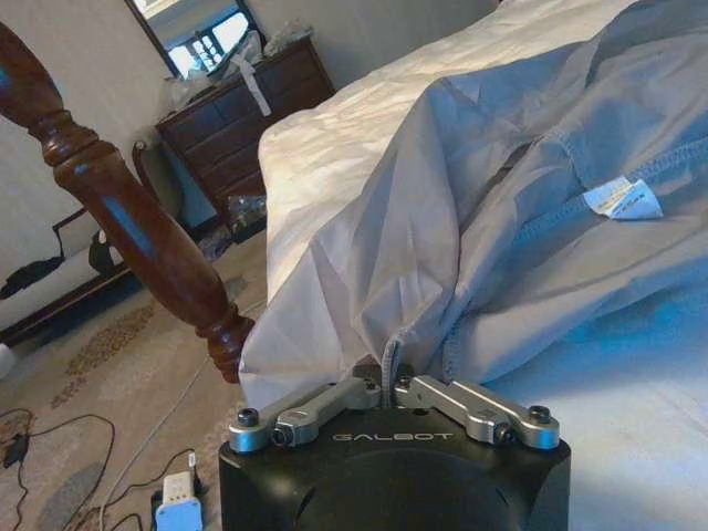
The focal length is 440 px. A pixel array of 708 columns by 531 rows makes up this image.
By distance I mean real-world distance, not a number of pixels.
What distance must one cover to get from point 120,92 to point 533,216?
366.1 cm

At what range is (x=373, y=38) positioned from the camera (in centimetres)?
339.1

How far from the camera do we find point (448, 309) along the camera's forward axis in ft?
0.735

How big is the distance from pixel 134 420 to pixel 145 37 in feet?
8.843

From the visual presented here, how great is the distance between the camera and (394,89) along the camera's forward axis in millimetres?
1126

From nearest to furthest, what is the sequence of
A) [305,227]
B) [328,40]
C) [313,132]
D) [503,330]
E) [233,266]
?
[503,330]
[305,227]
[313,132]
[233,266]
[328,40]

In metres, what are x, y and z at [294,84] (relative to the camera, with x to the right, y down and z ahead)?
(-0.416, -1.264, 2.941)

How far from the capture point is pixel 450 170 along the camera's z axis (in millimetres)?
329

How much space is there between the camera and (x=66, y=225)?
3.349 metres

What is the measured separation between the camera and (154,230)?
2.081ft

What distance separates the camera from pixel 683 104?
0.862 feet

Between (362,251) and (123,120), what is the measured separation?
359.7cm

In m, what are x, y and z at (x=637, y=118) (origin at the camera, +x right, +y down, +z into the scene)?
(0.173, -0.094, 0.266)

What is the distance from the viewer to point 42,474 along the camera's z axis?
5.559ft

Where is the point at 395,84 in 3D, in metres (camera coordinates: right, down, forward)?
(0.107, -0.508, 1.183)

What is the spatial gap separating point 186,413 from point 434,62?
55.90 inches

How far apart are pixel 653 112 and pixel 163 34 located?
139.28 inches

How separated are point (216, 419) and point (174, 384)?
1.431 ft

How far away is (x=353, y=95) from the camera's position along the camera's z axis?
140.1 cm

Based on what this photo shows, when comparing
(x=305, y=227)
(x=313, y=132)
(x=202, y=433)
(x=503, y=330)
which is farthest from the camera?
(x=202, y=433)

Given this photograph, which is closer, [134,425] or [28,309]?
[134,425]

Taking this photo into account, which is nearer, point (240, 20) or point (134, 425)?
point (134, 425)

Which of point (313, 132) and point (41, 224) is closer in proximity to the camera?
point (313, 132)
